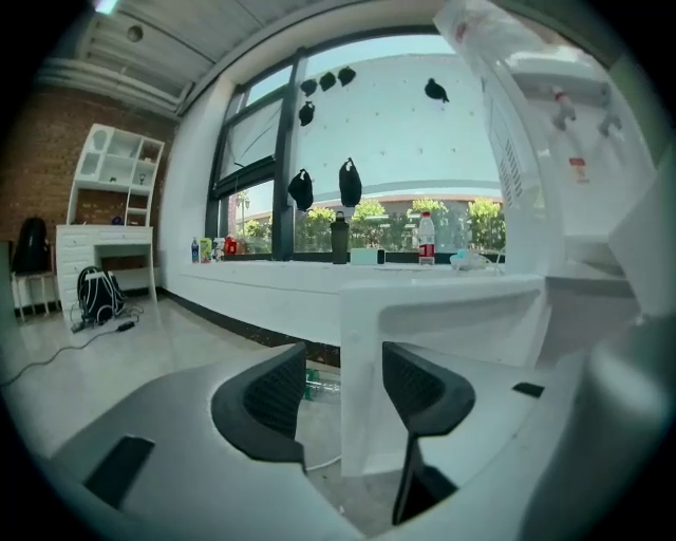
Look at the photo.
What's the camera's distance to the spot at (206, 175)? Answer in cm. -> about 111.6 cm
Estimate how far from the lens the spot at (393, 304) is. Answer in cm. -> about 11.6 cm
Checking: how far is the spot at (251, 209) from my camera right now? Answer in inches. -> about 43.3 in
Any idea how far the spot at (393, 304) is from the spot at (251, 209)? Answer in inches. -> about 51.9 in
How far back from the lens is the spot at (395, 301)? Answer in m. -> about 0.116 m
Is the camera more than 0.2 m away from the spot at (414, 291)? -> nope
